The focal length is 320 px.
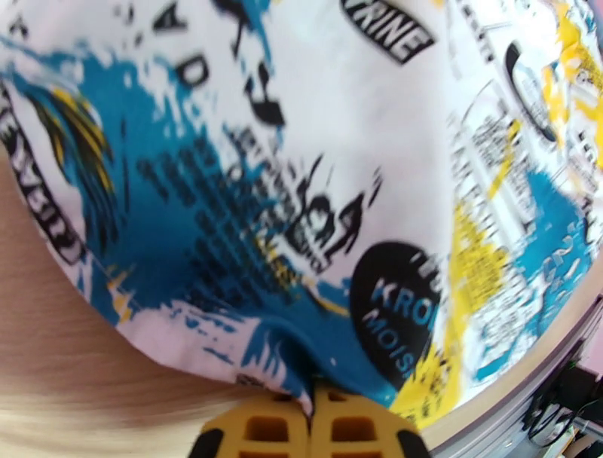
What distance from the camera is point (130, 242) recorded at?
0.074 metres

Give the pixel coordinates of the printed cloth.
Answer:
[301, 188]

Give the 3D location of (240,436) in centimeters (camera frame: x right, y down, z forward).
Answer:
(-1.5, 4.5, 5.9)

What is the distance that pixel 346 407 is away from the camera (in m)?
0.072

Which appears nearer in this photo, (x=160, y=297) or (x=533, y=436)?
(x=160, y=297)

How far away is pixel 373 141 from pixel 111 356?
106mm

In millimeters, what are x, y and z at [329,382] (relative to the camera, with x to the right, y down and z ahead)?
(7, 43, 85)

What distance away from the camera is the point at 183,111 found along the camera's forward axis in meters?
0.074

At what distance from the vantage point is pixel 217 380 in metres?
0.094

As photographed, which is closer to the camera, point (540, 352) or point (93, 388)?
point (93, 388)

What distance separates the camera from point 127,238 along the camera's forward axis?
0.243ft

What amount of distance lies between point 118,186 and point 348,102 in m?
0.071

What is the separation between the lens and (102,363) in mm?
77

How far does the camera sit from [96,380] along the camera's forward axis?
76mm

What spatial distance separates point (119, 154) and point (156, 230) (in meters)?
0.023

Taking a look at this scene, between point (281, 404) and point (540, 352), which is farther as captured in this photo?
point (540, 352)

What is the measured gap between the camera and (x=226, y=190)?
0.081m
